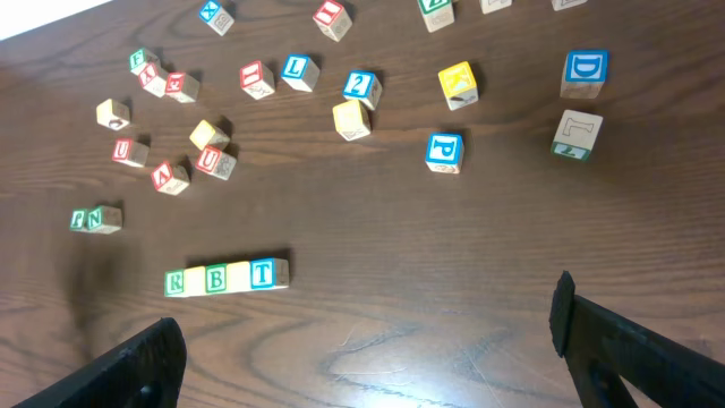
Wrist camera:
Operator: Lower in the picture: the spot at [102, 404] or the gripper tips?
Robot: the spot at [102, 404]
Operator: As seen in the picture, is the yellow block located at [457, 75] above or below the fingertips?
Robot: above
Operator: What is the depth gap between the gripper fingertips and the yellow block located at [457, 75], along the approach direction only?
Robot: approximately 30 cm
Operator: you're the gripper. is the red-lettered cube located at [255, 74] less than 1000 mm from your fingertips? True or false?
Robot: true
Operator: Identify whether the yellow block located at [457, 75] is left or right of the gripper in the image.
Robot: right
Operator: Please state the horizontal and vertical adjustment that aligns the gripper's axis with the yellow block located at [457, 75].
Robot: 9 cm right, then 4 cm up
